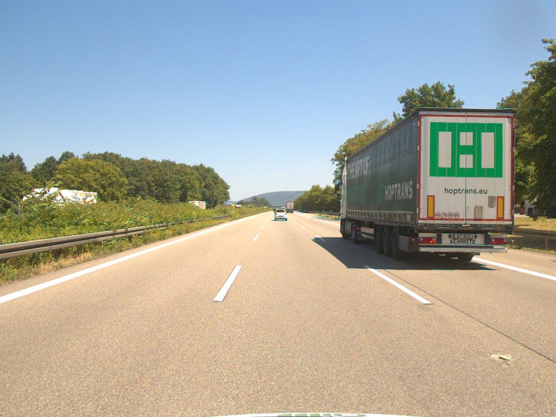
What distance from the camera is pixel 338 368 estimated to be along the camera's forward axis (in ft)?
18.1

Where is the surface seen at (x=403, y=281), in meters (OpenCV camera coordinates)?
(2.70, 1.50, 12.06)

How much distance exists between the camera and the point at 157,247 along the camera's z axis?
73.1ft

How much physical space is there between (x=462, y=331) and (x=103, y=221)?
17120mm

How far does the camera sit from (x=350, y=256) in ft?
60.6

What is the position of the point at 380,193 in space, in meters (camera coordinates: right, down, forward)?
(3.57, -0.50, 19.43)

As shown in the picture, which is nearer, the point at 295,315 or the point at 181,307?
the point at 295,315

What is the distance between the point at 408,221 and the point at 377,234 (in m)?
5.15

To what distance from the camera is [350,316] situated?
8.07m

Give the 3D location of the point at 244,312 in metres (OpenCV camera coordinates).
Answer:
(-0.49, 1.48, 8.40)

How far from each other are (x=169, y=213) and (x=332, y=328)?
2564 cm

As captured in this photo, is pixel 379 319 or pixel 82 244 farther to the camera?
pixel 82 244

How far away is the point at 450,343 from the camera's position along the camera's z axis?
6461 millimetres

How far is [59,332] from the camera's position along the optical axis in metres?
7.04

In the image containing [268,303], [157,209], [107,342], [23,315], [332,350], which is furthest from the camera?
[157,209]

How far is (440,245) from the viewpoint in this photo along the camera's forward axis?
13.5 metres

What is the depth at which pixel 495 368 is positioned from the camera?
5.44 meters

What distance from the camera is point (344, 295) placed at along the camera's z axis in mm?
10156

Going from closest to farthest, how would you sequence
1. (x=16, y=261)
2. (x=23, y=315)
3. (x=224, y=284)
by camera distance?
(x=23, y=315), (x=224, y=284), (x=16, y=261)

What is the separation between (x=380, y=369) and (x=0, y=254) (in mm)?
9982

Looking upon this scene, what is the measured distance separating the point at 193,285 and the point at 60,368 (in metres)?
5.89

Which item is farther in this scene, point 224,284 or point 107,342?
point 224,284

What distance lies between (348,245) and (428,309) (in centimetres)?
1559
